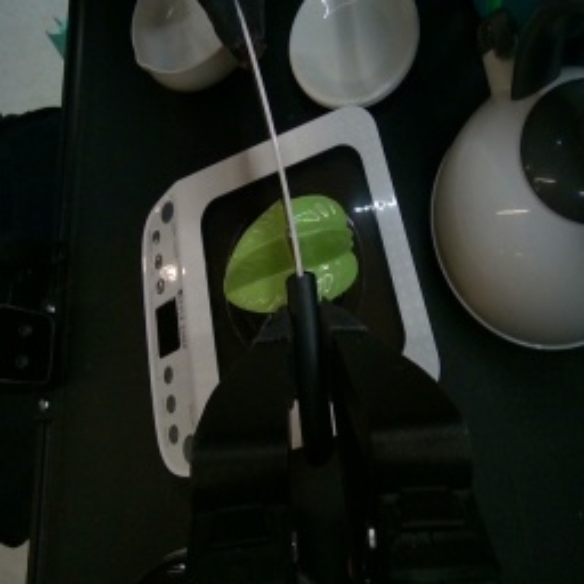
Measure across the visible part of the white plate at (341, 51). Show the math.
Actual size ≈ 9.8 cm
Opposite edges: (290, 53), (414, 53)
Apparent size = 414 − 290 = 124 px
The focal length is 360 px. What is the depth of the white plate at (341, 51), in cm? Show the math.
Depth = focal length × actual size / apparent size = 360 × 9.8 / 124 = 28.5 cm
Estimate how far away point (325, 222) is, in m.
0.214
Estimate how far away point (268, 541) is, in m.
0.067
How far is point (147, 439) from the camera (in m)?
0.260
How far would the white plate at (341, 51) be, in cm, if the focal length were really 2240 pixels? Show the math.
Depth = focal length × actual size / apparent size = 2240 × 9.8 / 124 = 177.0 cm
